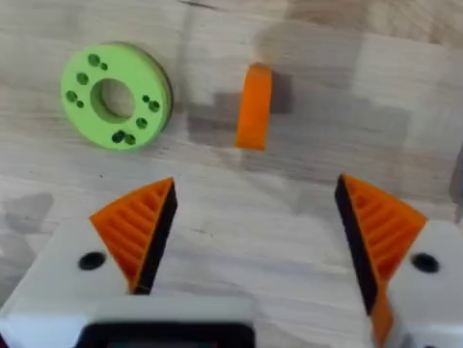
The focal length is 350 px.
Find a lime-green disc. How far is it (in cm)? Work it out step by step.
Location: (119, 62)
Opposite edges: (62, 96), (171, 96)
Size in pixels = 171 − 62 = 109 px
Actual size ≈ 9.1 cm
Depth = focal length × actual size ÷ size in pixels = 350 × 9.1 ÷ 109 = 29.2 cm
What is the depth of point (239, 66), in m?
0.296
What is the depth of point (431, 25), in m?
0.276
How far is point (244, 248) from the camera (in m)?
0.373
